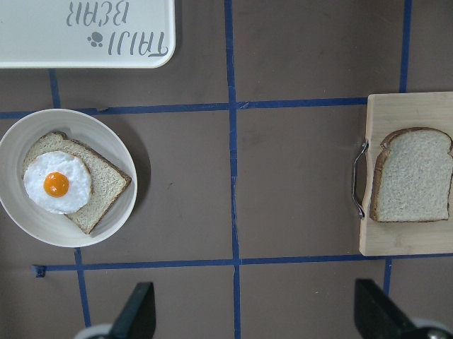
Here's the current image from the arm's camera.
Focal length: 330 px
Gripper direction (vertical, image) to get closer to the bread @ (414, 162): up.
For horizontal centring in the image, the bread has to move to the left.
In the photo, the bread appears, relative to the egg-bearing slice, more to the right.
In image terms, to be aligned with the gripper, the round off-white plate @ (52, 229) must travel to the right.
